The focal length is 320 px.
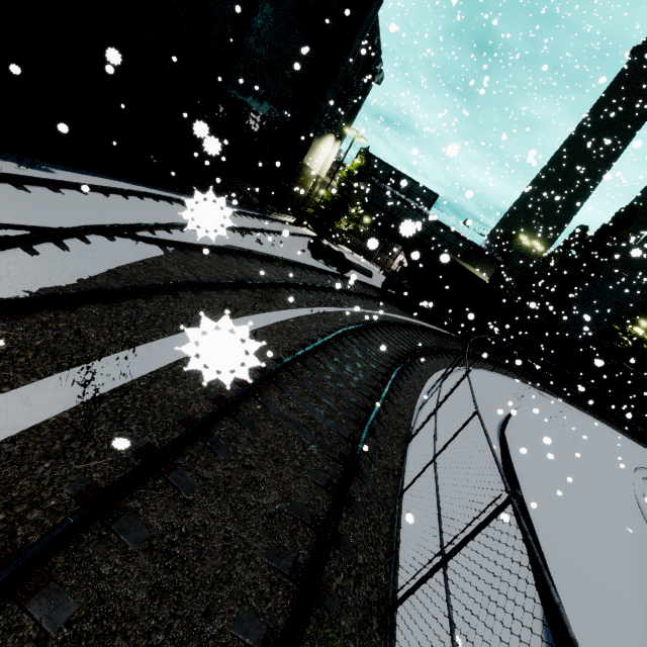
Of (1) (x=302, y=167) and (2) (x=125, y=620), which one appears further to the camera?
(1) (x=302, y=167)

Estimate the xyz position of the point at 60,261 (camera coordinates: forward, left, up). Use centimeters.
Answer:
(574, 467, 110)

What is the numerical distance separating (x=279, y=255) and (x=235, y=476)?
1346cm

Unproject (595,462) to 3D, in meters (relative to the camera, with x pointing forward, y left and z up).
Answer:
(14.16, -11.93, -6.09)

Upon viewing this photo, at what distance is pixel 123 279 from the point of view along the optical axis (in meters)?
6.47

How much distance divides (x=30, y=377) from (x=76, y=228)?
13.2 ft

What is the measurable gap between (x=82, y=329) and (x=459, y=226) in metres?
43.1

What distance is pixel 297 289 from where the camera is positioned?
40.0 ft

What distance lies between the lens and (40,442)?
3.26 meters

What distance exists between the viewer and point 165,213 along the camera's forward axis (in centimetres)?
1139

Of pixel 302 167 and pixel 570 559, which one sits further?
pixel 302 167

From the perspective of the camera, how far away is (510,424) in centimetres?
1216

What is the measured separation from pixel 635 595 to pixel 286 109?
26238 millimetres

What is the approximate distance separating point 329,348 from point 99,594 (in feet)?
23.1

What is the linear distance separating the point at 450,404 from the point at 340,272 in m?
12.5

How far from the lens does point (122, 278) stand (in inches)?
255

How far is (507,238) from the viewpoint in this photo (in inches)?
1891

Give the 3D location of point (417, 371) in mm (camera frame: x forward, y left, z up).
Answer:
(11859, -3428, -1760)

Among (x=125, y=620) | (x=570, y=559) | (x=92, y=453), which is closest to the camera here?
(x=125, y=620)

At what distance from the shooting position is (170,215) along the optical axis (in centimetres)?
1147

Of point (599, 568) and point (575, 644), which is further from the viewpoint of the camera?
point (599, 568)

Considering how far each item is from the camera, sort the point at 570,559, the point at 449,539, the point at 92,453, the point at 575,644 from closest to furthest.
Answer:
the point at 575,644, the point at 92,453, the point at 449,539, the point at 570,559

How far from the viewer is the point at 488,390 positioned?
1573 centimetres
